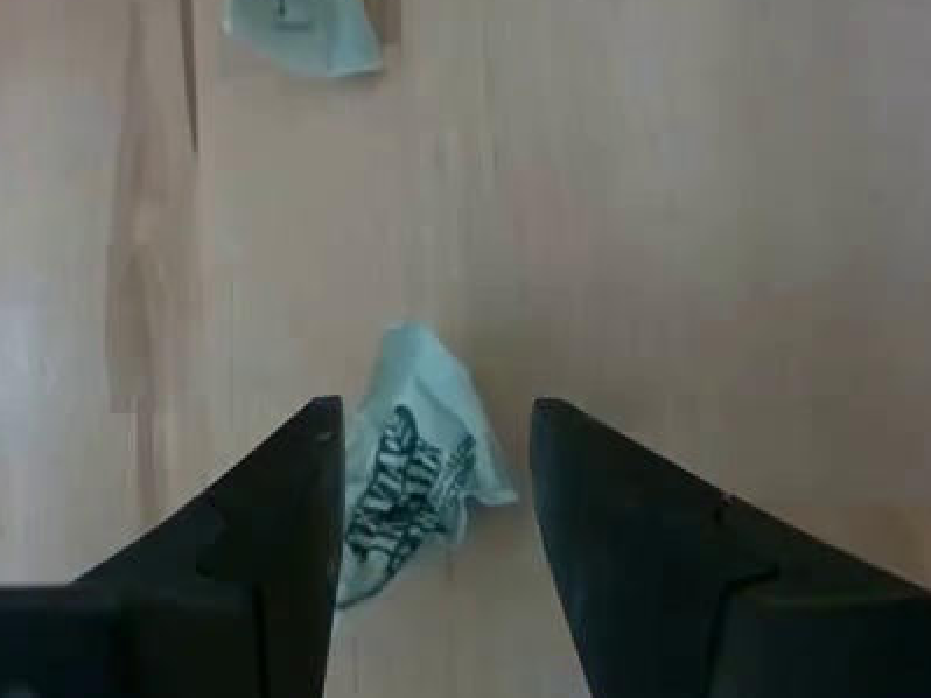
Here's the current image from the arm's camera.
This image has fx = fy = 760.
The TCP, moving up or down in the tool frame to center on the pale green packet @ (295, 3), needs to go 5.9 cm up.
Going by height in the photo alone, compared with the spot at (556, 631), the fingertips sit higher.
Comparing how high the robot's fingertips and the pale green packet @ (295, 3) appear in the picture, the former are lower.
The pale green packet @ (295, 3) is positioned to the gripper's left.
